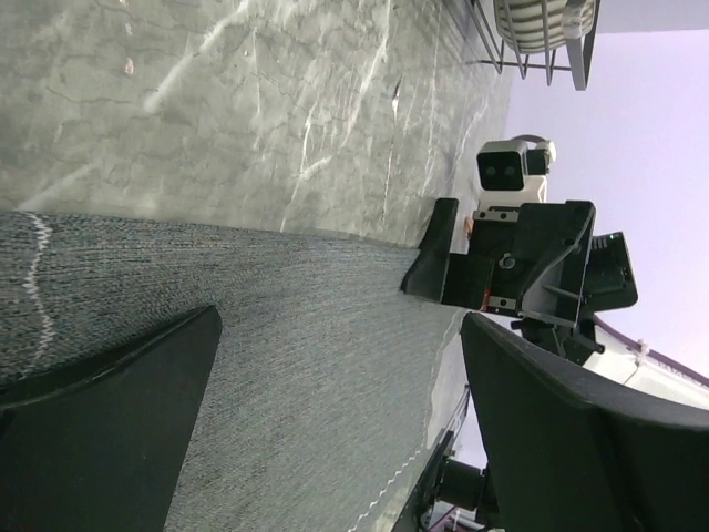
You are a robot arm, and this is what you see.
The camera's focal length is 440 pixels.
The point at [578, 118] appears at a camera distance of 801 millimeters.
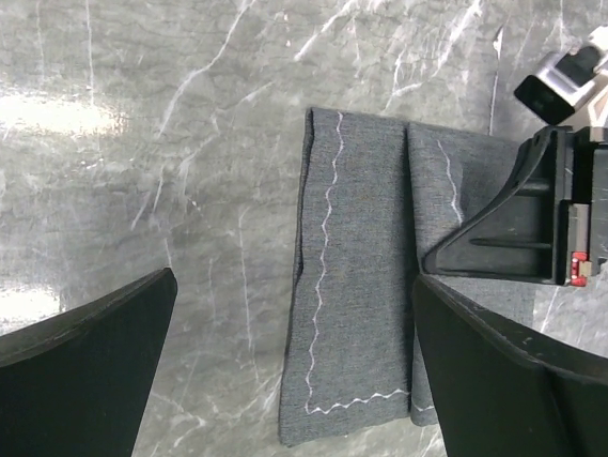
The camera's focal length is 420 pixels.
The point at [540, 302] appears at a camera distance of 433 millimeters.
